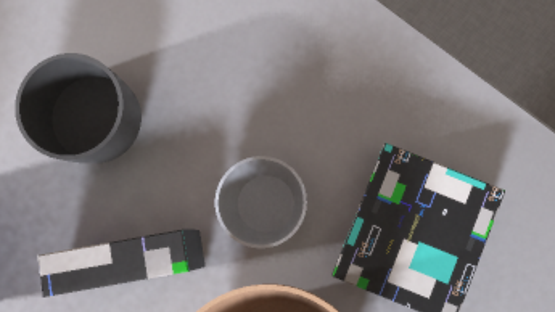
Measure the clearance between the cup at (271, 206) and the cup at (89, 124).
5.9cm.

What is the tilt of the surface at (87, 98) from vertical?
90 degrees.

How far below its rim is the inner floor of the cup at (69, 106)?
4.6cm.

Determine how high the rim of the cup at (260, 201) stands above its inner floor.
3.1cm.

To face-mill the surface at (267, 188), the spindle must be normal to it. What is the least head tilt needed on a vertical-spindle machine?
0 degrees.

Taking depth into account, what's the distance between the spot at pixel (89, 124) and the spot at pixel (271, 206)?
11.5cm.

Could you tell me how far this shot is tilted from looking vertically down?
7 degrees.

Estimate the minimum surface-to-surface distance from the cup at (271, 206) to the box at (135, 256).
1.6cm.

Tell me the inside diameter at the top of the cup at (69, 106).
5.2cm.

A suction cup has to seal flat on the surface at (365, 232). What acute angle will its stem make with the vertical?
0 degrees.

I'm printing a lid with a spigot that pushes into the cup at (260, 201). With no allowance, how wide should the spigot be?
4.5cm.

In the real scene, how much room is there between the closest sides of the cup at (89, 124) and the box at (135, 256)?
4.6cm.

